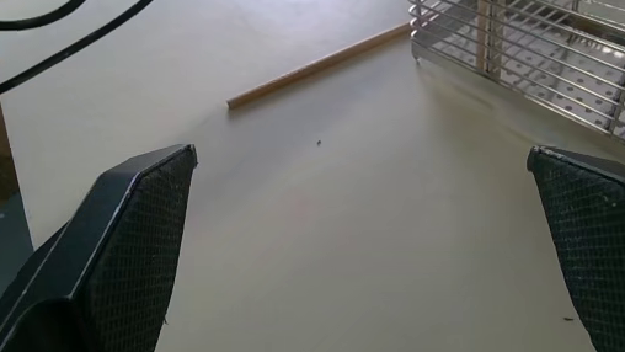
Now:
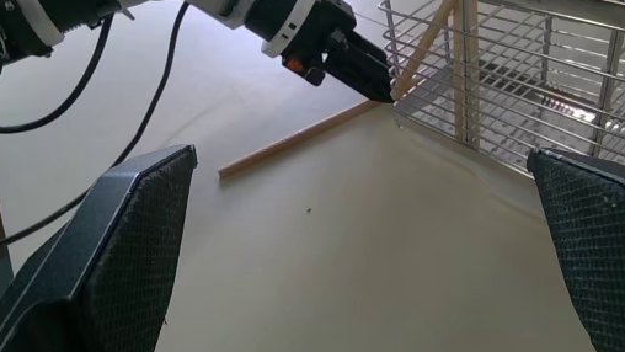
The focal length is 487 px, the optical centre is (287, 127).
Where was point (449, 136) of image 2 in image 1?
[469, 66]
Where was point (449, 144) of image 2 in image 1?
[469, 76]
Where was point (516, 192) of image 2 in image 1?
[536, 126]
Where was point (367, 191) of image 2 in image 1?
[381, 123]
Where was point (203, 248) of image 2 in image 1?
[212, 176]
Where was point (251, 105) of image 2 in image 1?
[263, 35]
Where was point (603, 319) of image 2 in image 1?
on the gripper
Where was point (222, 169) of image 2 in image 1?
[231, 99]
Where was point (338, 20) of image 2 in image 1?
moved
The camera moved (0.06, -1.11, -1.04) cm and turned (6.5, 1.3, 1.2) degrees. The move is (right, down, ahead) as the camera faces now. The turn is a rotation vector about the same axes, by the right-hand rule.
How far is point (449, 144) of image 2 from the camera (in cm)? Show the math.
Match in image 1: (469, 76)
Lens distortion: small
Without the rotation = (469, 76) rotated by (-6.5, -1.3, -1.2) degrees = (455, 128)
Disparity in y = 128 - 144 = -16 px
Pixels from centre = 128 - 127 = 1 px
Depth = (focal length * move down - pixels from centre * move ahead) / disparity = (487 * (-1.11) - 1 * (-1.04)) / (-16) = (-540.57 - (-1.04)) / (-16) = -539.53 / (-16) = 33.7 cm
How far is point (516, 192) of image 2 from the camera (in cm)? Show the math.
Match in image 1: (536, 126)
Lens distortion: small
Without the rotation = (536, 126) rotated by (-6.5, -1.3, -1.2) degrees = (524, 176)
Disparity in y = 176 - 192 = -16 px
Pixels from centre = 176 - 127 = 49 px
Depth = (focal length * move down - pixels from centre * move ahead) / disparity = (487 * (-1.11) - 49 * (-1.04)) / (-16) = (-540.57 - (-50.96)) / (-16) = -489.61 / (-16) = 30.6 cm
